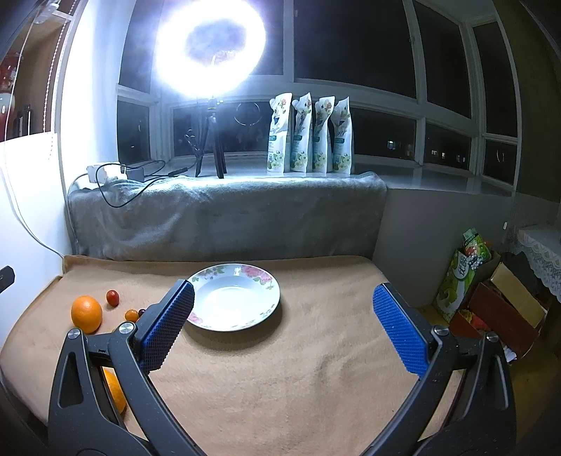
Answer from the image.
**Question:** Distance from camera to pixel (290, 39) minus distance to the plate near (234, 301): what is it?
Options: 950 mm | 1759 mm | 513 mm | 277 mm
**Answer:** 513 mm

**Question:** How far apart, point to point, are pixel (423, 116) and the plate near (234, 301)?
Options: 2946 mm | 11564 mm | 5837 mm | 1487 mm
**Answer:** 1487 mm

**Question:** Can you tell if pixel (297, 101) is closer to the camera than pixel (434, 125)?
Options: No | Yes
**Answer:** Yes

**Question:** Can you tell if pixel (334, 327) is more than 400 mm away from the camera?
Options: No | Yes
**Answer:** No

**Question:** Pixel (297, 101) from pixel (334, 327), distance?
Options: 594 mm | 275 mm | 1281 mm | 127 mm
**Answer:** 594 mm

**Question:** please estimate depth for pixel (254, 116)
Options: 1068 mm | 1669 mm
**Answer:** 1068 mm

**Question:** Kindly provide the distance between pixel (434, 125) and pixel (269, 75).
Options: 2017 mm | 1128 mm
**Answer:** 1128 mm

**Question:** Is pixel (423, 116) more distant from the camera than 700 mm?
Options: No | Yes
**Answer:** Yes

